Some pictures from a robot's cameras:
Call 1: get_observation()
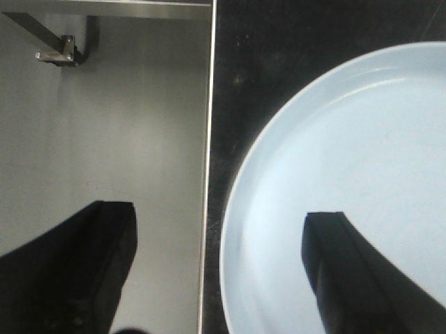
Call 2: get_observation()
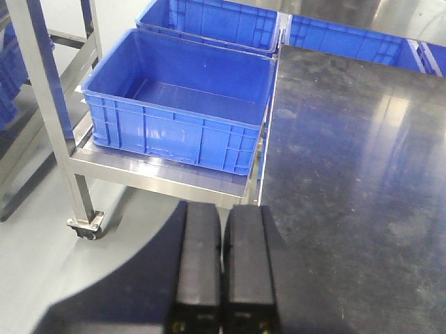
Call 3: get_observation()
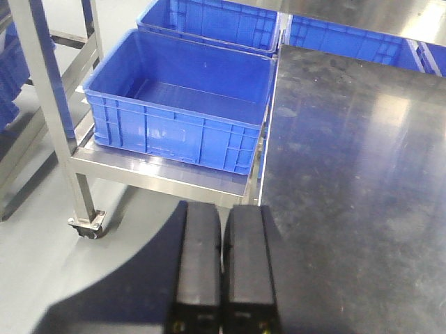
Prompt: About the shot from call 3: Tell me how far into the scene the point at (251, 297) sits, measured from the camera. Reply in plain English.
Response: The camera is separated from the point at (251, 297) by 3.0 inches.

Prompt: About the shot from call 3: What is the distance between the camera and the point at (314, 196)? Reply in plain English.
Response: The point at (314, 196) sits 13.0 inches from the camera.

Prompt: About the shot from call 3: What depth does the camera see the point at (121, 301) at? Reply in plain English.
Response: Seen from the camera, the point at (121, 301) lies at a depth of 2.6 inches.

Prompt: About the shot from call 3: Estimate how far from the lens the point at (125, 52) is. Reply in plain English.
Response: The distance between the lens and the point at (125, 52) is 38.4 inches.

